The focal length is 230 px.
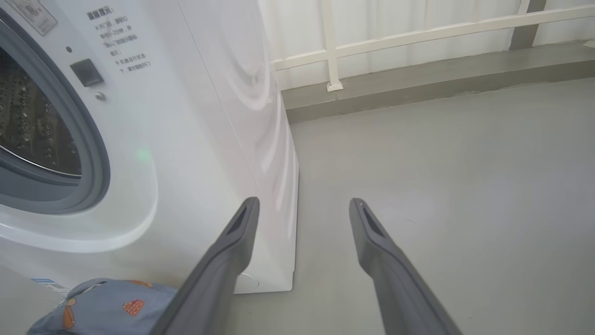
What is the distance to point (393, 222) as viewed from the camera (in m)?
0.571

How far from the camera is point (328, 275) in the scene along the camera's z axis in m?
0.504

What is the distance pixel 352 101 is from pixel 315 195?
1.741 ft

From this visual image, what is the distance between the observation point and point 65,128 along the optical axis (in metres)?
0.277

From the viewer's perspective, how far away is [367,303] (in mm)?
443

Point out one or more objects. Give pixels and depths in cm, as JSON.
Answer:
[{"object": "white railing", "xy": [418, 35], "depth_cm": 94.6}]

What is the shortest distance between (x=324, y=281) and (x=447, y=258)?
26.3cm

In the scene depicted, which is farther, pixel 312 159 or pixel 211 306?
pixel 312 159

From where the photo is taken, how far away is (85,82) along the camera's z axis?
0.215 m

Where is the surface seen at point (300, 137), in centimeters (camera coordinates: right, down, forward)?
(1.6, -21.2, 97.9)

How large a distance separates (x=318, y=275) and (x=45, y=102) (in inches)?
20.48

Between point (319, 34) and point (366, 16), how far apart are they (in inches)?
8.28

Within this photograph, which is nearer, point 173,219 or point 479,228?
point 173,219

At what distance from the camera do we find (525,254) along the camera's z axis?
17.31 inches

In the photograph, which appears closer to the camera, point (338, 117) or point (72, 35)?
point (72, 35)

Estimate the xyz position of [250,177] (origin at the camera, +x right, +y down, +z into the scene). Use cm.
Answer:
(-6.4, -1.3, 32.1)

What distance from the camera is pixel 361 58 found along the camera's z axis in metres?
1.102

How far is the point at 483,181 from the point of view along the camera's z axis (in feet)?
1.960
